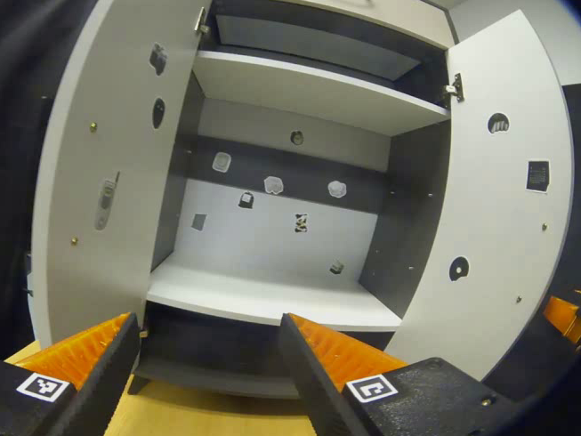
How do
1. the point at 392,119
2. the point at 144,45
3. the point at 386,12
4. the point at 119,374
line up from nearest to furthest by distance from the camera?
the point at 119,374, the point at 144,45, the point at 386,12, the point at 392,119

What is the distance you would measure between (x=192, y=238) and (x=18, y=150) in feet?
1.762

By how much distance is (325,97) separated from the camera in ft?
1.700

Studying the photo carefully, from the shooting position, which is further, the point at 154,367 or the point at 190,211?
the point at 190,211

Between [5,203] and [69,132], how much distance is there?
2.106 ft

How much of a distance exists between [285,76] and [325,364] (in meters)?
0.484

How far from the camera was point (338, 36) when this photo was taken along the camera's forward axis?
1.643ft

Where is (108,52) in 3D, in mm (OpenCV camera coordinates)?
(-121, -135, 138)

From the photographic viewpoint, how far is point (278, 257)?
69.2 centimetres

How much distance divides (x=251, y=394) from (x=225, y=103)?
2.347 feet

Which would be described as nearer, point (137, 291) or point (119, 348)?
point (119, 348)

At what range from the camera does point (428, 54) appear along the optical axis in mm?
466

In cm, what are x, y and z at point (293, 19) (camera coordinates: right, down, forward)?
(4.0, -45.1, 45.0)

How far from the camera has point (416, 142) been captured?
574 mm

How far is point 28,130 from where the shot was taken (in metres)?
0.458

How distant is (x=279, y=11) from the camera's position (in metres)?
0.420

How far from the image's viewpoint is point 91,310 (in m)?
0.202

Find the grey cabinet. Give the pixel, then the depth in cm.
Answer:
(297, 93), 52.4 cm
